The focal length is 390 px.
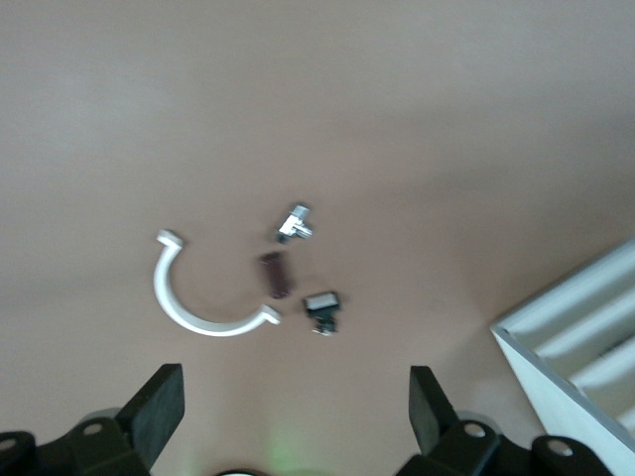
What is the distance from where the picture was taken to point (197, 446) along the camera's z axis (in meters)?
0.628

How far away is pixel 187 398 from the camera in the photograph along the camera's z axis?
596mm

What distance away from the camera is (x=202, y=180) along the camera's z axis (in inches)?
19.45

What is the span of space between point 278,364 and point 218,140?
0.345 meters

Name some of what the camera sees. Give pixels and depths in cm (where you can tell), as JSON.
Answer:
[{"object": "cabinet", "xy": [585, 337], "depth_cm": 54.7}, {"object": "ring", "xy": [170, 302]}]

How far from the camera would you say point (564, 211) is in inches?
22.88

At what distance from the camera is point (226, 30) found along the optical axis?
0.443 metres

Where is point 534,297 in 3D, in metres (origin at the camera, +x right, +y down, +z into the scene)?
(0.349, 0.090, 0.625)

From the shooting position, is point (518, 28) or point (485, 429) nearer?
point (485, 429)

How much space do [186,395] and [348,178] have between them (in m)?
0.413

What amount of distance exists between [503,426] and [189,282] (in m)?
0.623

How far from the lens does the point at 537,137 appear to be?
537 millimetres

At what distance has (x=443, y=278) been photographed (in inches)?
23.23

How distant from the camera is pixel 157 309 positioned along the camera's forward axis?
54.2 centimetres

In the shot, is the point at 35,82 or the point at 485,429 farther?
the point at 35,82

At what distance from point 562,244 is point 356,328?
34.9 cm

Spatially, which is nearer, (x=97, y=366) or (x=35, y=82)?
(x=35, y=82)

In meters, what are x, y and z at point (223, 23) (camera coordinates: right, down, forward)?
(-0.112, -0.253, 0.440)
